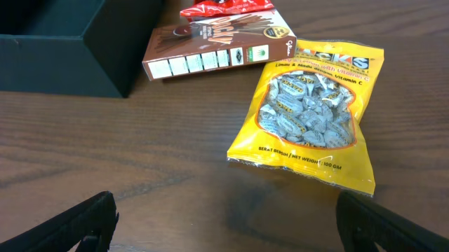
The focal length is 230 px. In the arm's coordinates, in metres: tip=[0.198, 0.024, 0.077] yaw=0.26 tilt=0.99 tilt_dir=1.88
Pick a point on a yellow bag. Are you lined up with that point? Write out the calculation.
Yellow bag: at (299, 136)
Going straight down, the gripper lands at: (230, 233)
Error right in the image: about 0.056 m
Error up in the image: about 0.067 m
Image right, in the arm's axes = (cos(yaw), sin(yaw)) = (cos(0.26), sin(0.26)) = (0.966, 0.257)
Image up, in the arm's axes = (-sin(yaw), cos(yaw)) = (-0.257, 0.966)
Move = error right * image right + error up * image up = 0.056 * (0.966, 0.257) + 0.067 * (-0.257, 0.966) = (0.037, 0.079) m
Goal = tip + move = (0.198, 0.024) + (0.037, 0.079) = (0.235, 0.103) m
Length of the move = sqrt(0.037^2 + 0.079^2) = 0.087 m
Lined up (within 0.02 m)? 0.087 >= 0.02, so no
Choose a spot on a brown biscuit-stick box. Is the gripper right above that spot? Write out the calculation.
Brown biscuit-stick box: at (220, 43)
Going straight down, the gripper lands at: (230, 233)
Error right in the image: about -0.006 m
Error up in the image: about 0.162 m
Image right, in the arm's axes = (cos(yaw), sin(yaw)) = (cos(0.26), sin(0.26)) = (0.966, 0.257)
Image up, in the arm's axes = (-sin(yaw), cos(yaw)) = (-0.257, 0.966)
Move = error right * image right + error up * image up = -0.006 * (0.966, 0.257) + 0.162 * (-0.257, 0.966) = (-0.047, 0.155) m
Goal = tip + move = (0.198, 0.024) + (-0.047, 0.155) = (0.151, 0.179) m
Length of the move = sqrt((-0.047)^2 + 0.155^2) = 0.162 m
Lined up (within 0.02 m)? 0.162 >= 0.02, so no
